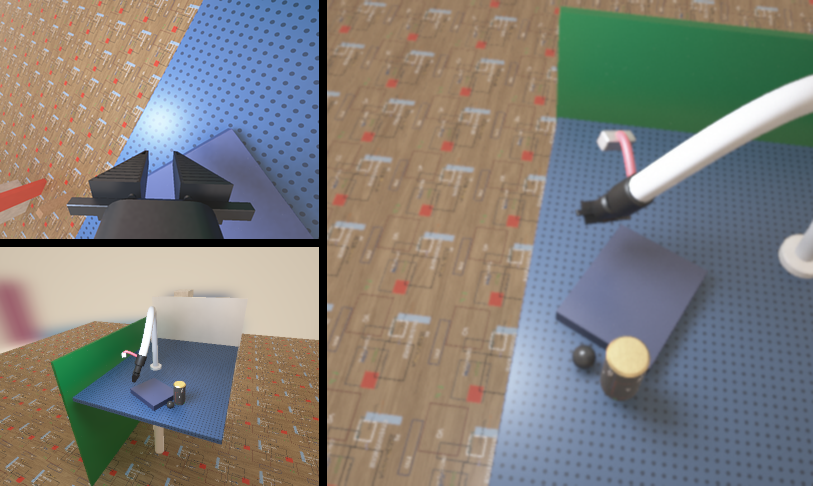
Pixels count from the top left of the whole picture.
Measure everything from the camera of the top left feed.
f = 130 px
Q: Next: the box at (245, 188) or the spot at (78, 121), which is closer to the camera? Format: JSON
A: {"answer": "box at (245, 188)"}
Q: I wonder if the spot at (73, 25) is further away from the camera than the spot at (24, 115). Format: JSON
A: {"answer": false}
Q: Determine whether the spot at (91, 26) is positioned at a distance of less than 1 m from the camera. Format: JSON
A: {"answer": false}
Q: If I'm looking through this camera, how far away is the spot at (76, 79) (meters)? Format: JSON
A: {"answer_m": 1.62}
Q: Would you say the spot at (80, 111) lies more than 4 m from where the camera is? Format: JSON
A: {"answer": false}
Q: How far off is the spot at (295, 135) from whoever took this picture (meters)? Format: JSON
A: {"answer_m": 0.20}
Q: The spot at (80, 111) from the box at (245, 188), distance (meters)? Format: JSON
A: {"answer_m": 1.79}
